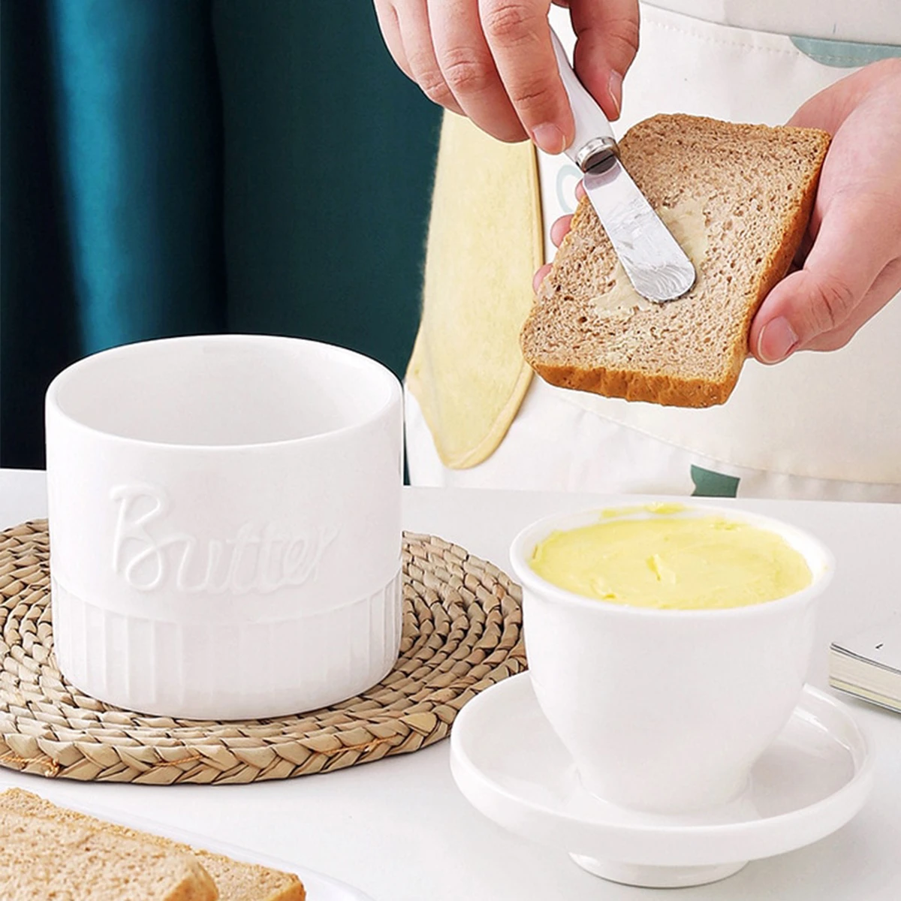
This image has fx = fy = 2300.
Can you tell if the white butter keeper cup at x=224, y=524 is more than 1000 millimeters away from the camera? no
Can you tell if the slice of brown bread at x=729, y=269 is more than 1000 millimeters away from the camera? no
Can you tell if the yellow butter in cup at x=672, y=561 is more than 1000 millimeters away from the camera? no
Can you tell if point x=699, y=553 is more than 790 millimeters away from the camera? no
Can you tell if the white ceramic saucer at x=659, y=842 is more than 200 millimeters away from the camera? yes
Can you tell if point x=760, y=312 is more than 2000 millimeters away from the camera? no
